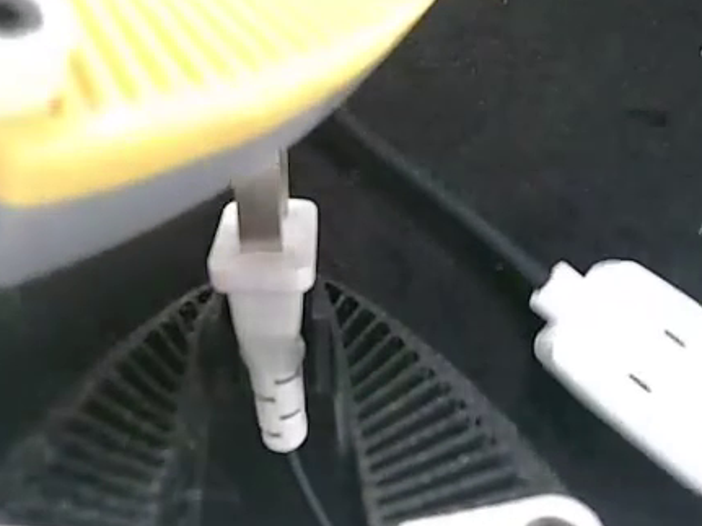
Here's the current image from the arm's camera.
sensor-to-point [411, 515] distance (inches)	3.3
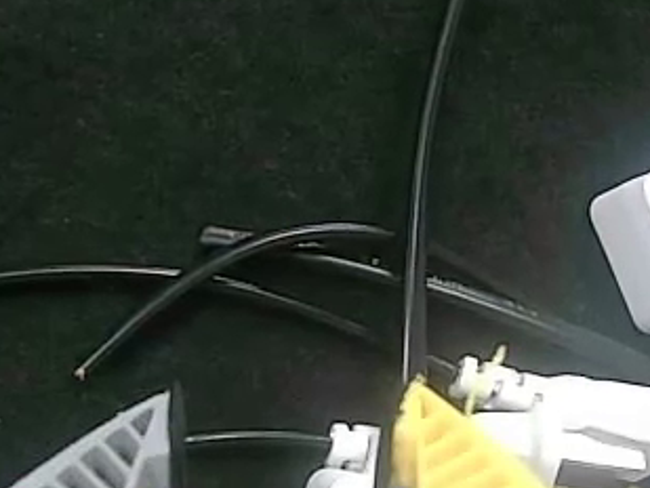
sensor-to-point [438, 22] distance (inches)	7.7
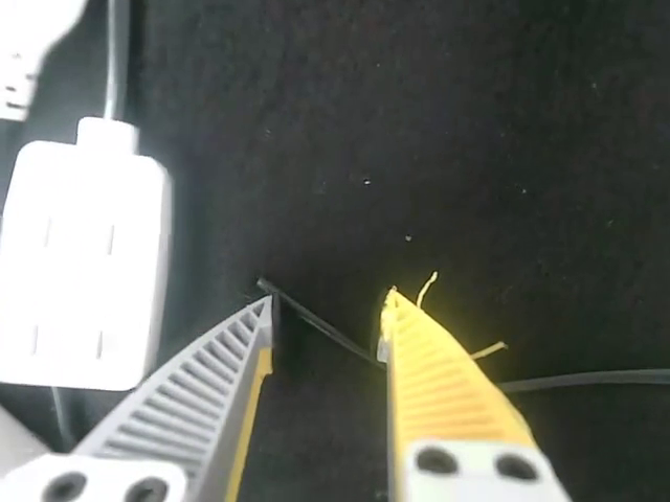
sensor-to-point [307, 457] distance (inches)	5.0
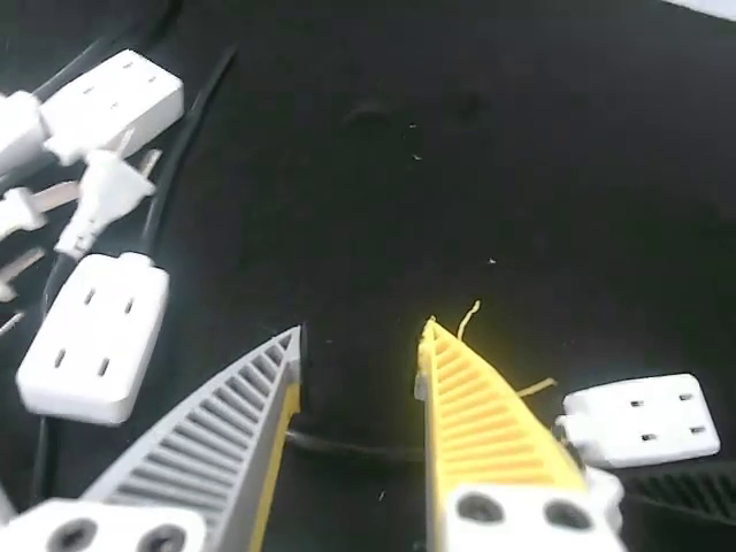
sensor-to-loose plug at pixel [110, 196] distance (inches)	7.9
